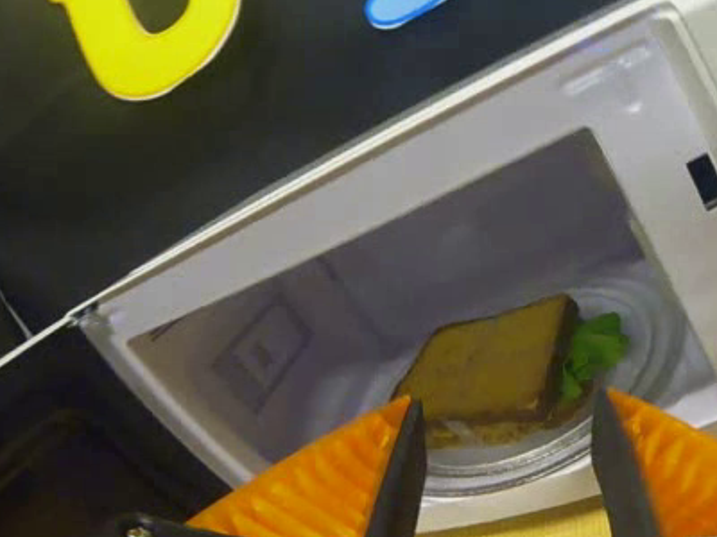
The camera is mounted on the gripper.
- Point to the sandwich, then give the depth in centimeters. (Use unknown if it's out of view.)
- (x=488, y=371), 32.9 centimeters
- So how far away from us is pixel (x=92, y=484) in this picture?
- about 27.2 centimeters
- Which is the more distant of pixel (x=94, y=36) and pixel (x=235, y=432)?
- pixel (x=94, y=36)
